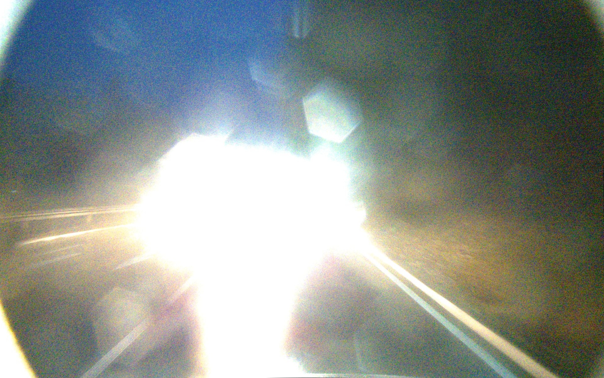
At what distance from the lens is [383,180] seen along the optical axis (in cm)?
2333

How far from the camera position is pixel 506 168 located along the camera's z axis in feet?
43.3

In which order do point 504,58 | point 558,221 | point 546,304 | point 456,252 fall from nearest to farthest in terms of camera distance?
point 546,304, point 558,221, point 456,252, point 504,58

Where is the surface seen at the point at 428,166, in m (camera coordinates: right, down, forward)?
(4.89, -0.74, 20.46)

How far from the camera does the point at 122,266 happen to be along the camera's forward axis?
33.3ft

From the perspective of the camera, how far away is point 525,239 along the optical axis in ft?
28.8

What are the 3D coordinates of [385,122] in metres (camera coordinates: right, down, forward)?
(4.84, -3.74, 31.30)

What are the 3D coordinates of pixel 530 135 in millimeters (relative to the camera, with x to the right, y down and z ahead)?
(5283, -1131, 11999)

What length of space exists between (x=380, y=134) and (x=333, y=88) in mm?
4125

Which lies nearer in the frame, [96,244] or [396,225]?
[396,225]

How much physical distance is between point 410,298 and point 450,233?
4886 mm

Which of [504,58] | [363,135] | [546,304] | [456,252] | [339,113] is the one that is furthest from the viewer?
[339,113]

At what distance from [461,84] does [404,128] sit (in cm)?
1263

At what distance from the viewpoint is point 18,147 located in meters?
26.8

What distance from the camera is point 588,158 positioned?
9.89 meters

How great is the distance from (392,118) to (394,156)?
2.54m

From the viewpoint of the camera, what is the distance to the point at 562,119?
1202 centimetres

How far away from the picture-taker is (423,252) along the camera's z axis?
11.7 metres

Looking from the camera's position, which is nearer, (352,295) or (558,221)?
(352,295)

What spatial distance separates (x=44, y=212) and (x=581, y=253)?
15049 millimetres

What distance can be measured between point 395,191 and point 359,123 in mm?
17620

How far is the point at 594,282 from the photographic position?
20.3 feet

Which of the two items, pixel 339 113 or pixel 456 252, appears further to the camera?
pixel 339 113
